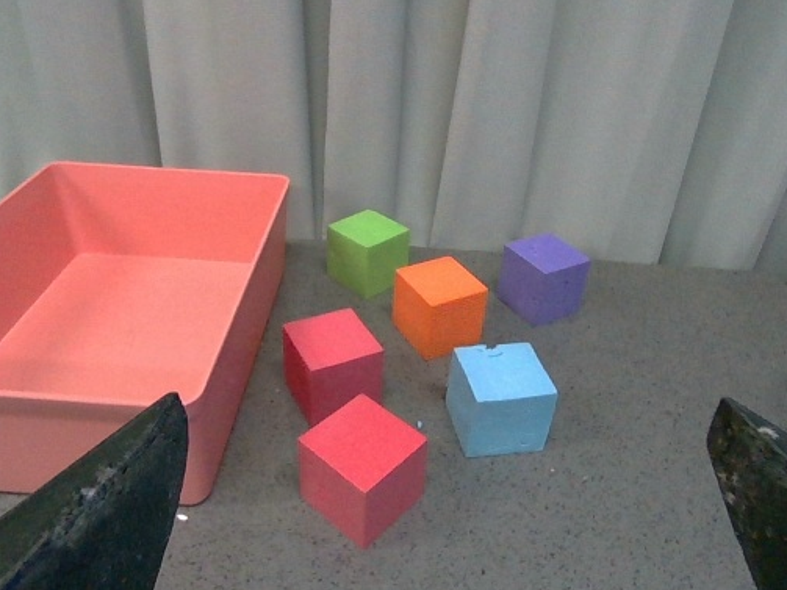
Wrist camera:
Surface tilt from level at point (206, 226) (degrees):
89 deg
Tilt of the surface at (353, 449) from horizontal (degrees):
2 deg
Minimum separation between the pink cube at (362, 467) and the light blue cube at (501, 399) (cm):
5.2 cm
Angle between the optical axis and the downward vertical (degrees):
57 deg
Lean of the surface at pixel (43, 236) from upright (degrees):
3 deg
